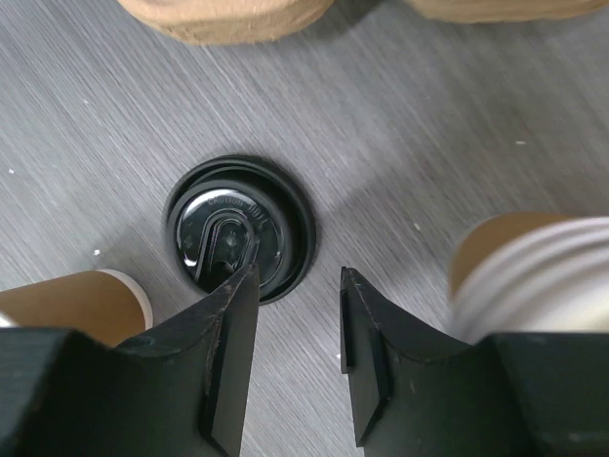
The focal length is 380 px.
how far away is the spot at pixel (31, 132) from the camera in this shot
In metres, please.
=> 0.247 m
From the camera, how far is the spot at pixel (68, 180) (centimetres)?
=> 24.8 cm
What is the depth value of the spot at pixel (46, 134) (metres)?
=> 0.244 m
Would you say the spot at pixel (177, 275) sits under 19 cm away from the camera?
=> no
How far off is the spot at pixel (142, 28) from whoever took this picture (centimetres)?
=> 21.6 cm
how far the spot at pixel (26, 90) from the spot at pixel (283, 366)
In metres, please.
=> 0.240 m
